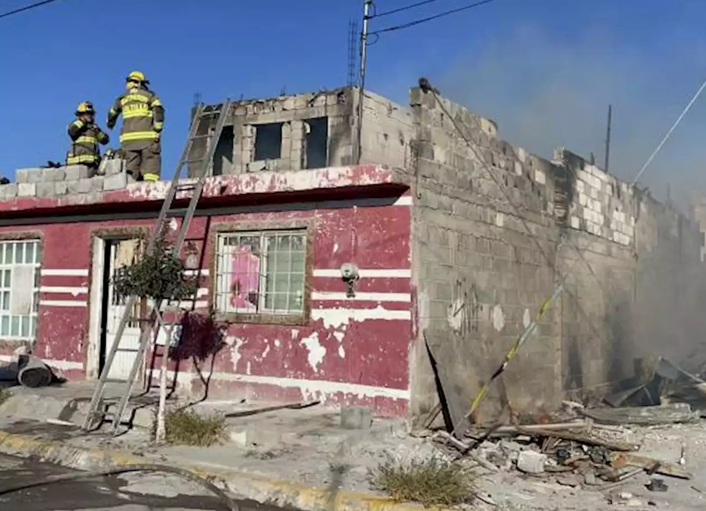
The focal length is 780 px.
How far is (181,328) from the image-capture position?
12.4m

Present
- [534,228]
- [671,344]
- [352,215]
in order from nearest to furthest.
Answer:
[352,215], [534,228], [671,344]

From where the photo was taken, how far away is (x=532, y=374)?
13.4 meters

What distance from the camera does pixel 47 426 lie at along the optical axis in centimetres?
1081

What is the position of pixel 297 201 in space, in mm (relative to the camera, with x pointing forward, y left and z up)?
(11512, 814, 797)

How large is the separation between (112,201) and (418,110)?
5530 millimetres

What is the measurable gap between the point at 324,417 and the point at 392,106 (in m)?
14.2

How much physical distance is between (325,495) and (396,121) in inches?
666

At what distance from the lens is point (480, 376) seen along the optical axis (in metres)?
11.6

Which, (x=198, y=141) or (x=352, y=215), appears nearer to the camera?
(x=352, y=215)

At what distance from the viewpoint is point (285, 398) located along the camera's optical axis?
37.3 ft

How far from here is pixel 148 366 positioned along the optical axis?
1280cm

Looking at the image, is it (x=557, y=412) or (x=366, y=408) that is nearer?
(x=366, y=408)

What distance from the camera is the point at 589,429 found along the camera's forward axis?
35.5 feet

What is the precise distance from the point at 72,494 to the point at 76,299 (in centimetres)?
690

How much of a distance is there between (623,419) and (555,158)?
5.44 metres

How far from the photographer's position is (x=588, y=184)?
16.0m

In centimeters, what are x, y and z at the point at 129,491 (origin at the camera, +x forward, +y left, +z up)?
(774, 221, -233)

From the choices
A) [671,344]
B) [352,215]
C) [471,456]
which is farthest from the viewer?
[671,344]

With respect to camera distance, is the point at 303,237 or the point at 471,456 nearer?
the point at 471,456

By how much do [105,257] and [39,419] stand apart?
11.4 feet

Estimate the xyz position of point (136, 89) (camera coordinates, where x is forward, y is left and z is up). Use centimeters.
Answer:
(1432, 396, 303)

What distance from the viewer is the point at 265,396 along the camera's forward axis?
11.6m
